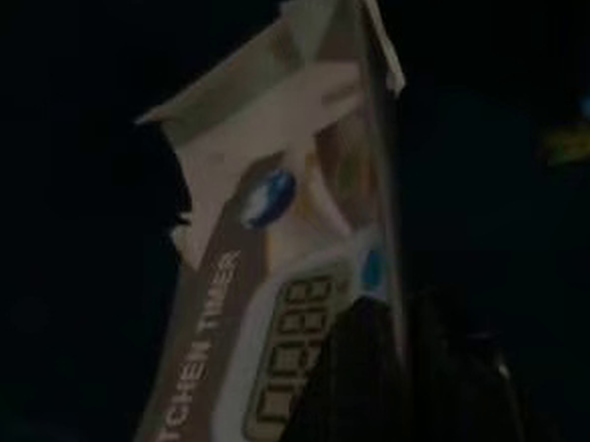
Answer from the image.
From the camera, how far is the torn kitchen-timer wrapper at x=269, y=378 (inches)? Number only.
5.2

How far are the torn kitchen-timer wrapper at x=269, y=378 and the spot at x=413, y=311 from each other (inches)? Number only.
1.6

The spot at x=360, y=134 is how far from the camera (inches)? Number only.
6.0

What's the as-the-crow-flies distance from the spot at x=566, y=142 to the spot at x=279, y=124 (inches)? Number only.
8.8

